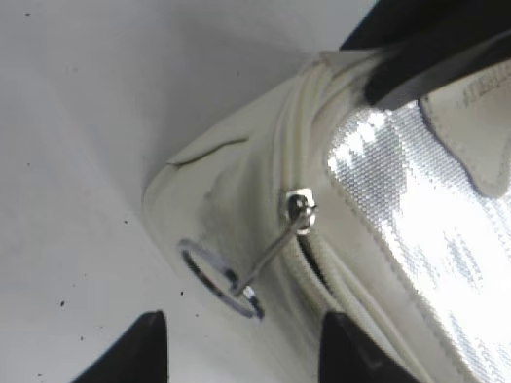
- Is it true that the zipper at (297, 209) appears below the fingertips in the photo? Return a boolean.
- false
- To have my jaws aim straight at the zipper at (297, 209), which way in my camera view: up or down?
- up
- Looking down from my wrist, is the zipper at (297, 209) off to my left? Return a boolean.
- false
